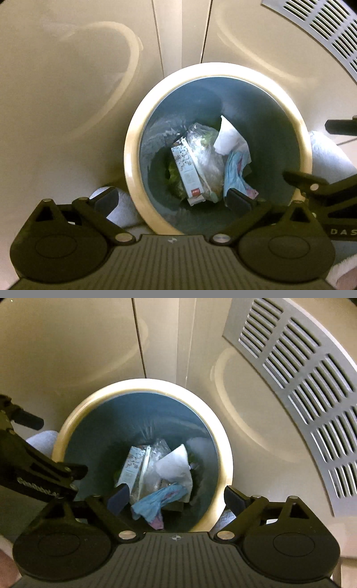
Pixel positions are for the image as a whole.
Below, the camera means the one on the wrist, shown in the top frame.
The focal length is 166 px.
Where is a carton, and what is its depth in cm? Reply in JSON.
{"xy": [187, 174], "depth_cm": 33.4}
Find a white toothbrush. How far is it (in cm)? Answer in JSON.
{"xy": [196, 163], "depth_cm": 33.9}
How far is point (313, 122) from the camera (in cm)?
26.6
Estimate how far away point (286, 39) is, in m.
0.158
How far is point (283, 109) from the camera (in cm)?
19.9
